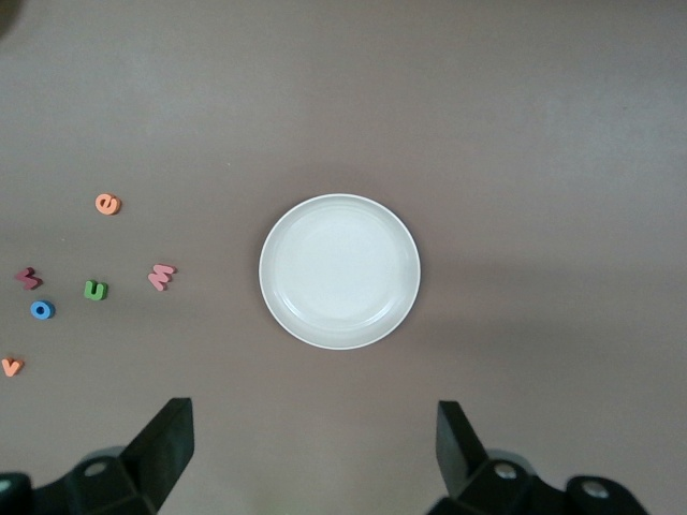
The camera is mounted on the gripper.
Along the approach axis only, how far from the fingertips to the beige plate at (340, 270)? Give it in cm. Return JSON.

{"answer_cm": 37.1}

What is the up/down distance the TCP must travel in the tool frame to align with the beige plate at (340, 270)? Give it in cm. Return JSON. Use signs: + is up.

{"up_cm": 0.2}

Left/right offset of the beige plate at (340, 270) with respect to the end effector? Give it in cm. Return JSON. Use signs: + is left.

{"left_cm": -0.7}

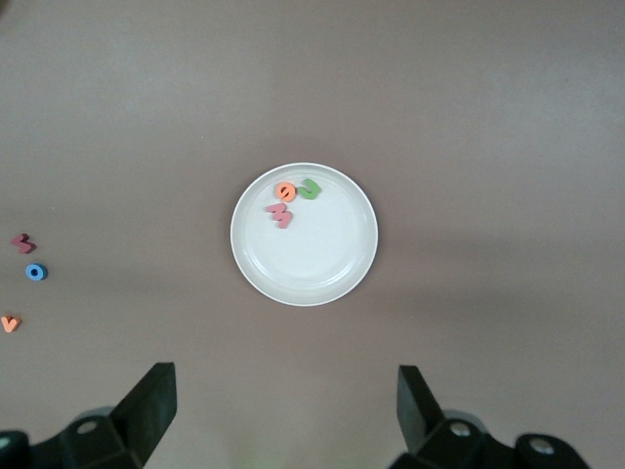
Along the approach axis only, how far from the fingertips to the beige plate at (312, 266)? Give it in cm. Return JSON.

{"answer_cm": 37.7}

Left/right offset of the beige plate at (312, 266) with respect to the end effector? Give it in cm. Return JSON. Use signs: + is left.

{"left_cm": -1.2}

